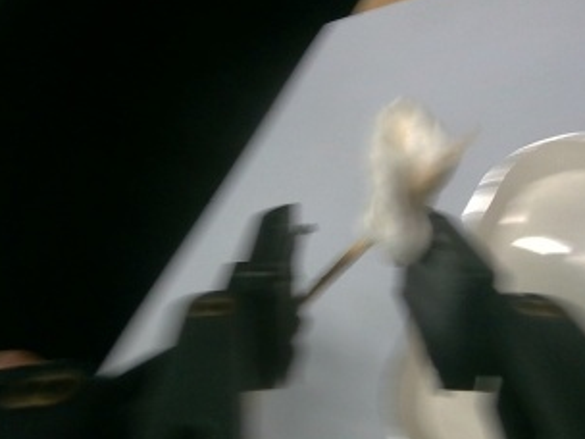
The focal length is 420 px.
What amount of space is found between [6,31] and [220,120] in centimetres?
39.4

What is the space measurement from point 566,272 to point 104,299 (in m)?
0.908

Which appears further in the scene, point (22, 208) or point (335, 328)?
point (22, 208)

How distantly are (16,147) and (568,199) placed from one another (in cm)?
88.3

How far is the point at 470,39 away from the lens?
0.289m

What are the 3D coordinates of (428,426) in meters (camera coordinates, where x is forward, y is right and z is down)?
(0.173, 0.057, 0.087)

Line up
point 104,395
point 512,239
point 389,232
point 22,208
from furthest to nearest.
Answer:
1. point 22,208
2. point 512,239
3. point 389,232
4. point 104,395

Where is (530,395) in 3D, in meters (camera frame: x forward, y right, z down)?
(0.054, 0.032, 0.023)

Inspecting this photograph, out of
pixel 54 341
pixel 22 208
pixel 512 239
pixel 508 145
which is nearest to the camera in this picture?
pixel 512 239

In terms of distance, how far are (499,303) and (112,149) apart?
873mm

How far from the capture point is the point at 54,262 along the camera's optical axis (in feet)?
2.788

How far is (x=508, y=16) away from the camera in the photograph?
271 mm

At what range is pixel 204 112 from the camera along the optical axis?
0.881m

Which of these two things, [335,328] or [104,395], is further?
[335,328]

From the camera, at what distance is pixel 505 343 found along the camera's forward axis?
0.204 feet

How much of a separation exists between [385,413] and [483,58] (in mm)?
226

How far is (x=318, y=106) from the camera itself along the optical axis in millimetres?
410

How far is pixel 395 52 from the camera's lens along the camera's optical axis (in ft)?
1.160

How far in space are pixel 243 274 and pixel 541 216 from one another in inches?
6.34

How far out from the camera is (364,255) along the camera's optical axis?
25.9 cm

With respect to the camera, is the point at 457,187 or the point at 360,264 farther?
the point at 360,264

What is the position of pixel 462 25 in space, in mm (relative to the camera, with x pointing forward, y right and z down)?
(303, 126, -143)

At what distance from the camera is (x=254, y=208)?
1.309ft
